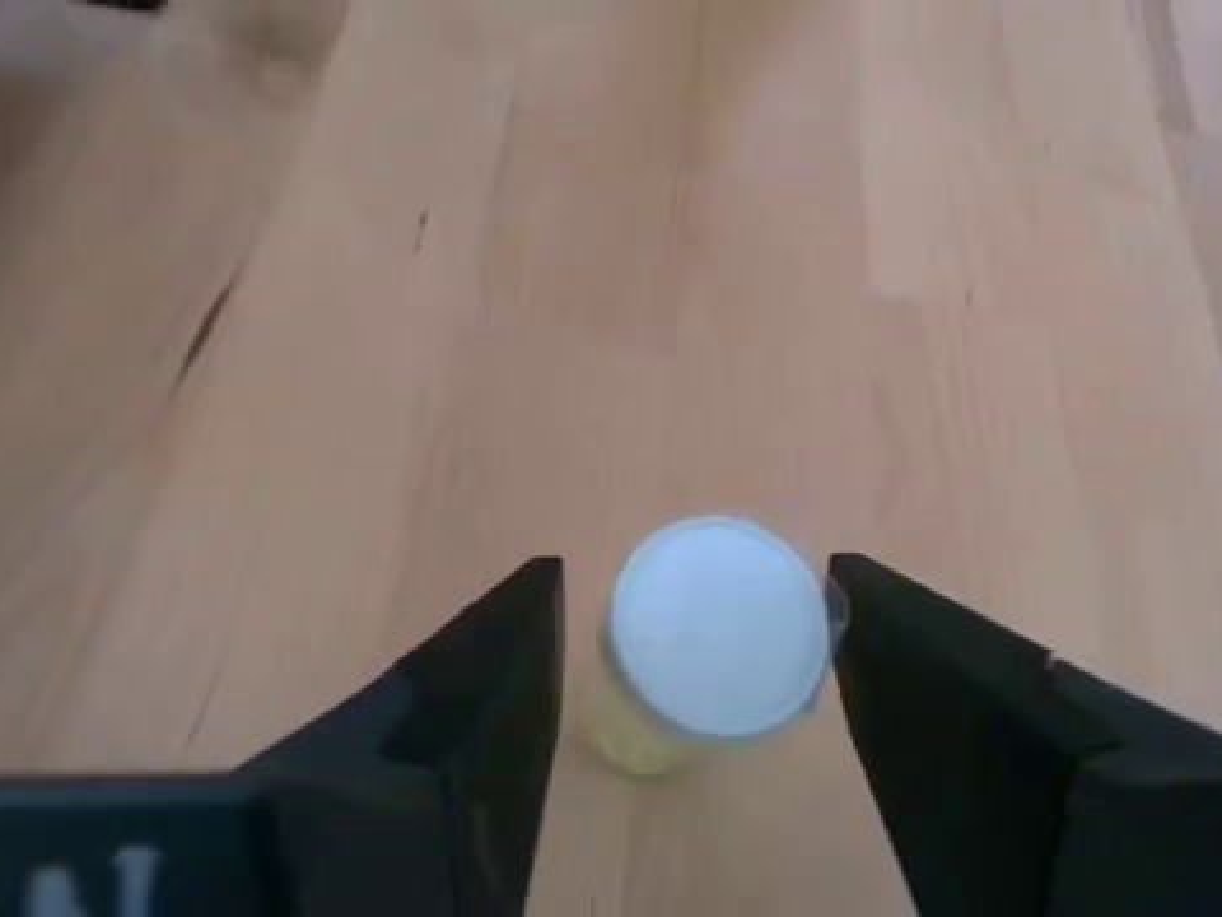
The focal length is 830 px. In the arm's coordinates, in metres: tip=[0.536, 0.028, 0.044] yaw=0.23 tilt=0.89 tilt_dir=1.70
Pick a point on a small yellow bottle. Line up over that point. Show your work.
Small yellow bottle: pixel (701, 643)
Spot straight below the gripper: (718, 592)
Gap right in the image ≈ -0.006 m
Gap up in the image ≈ -0.012 m
Image right, in the arm's axes = (cos(yaw), sin(yaw)) = (cos(0.23), sin(0.23)) = (0.974, 0.228)
Image up, in the arm's axes = (-sin(yaw), cos(yaw)) = (-0.228, 0.974)
Move = gap right × image right + gap up × image up = -0.006 × (0.974, 0.228) + (-0.012) × (-0.228, 0.974) = (-0.003, -0.013) m
New position = tip + move = (0.536, 0.028) + (-0.003, -0.013) = (0.533, 0.015) m
Length of the move = √((-0.003)² + (-0.013)²) = 0.013 m
Lined up already (within 0.02 m)? 0.013 < 0.02, so yes
